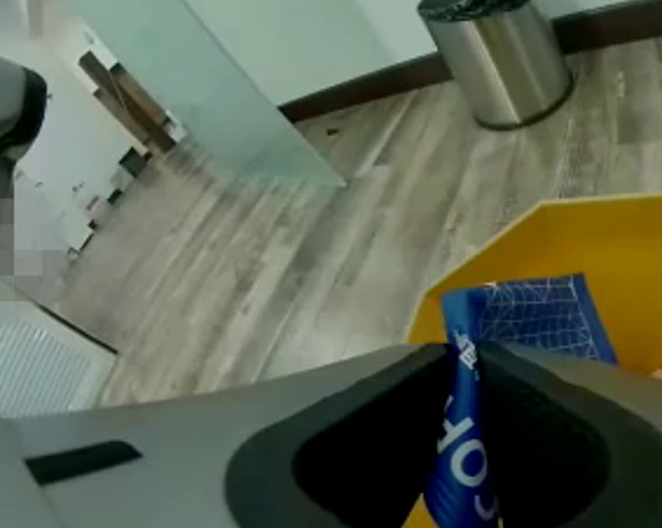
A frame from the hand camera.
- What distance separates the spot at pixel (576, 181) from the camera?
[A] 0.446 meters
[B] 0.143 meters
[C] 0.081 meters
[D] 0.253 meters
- [A]
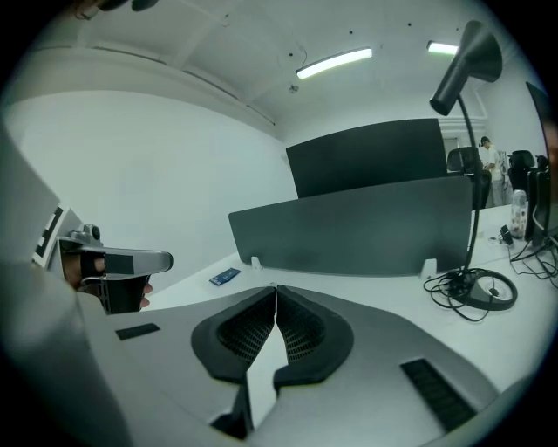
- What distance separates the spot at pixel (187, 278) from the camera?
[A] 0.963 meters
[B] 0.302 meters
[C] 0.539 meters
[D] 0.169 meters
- [C]
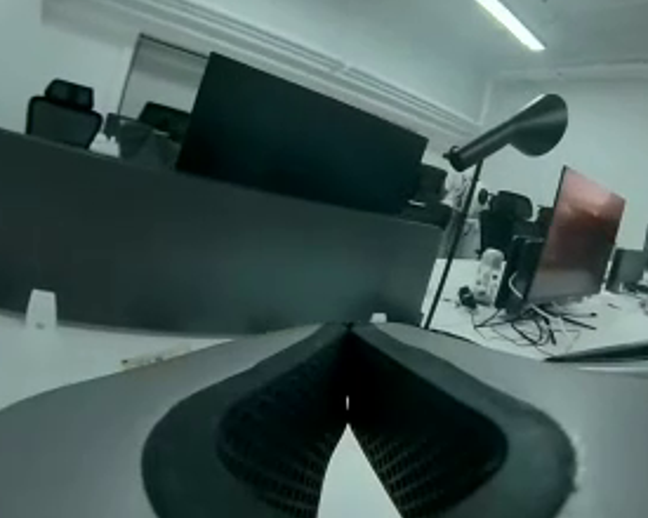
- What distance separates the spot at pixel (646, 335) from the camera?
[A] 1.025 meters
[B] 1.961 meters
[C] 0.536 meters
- [A]
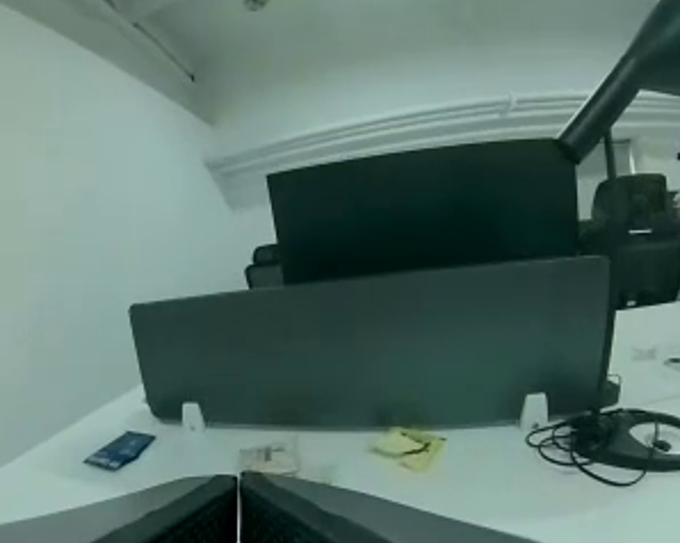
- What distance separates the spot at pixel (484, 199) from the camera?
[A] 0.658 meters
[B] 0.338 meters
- [A]
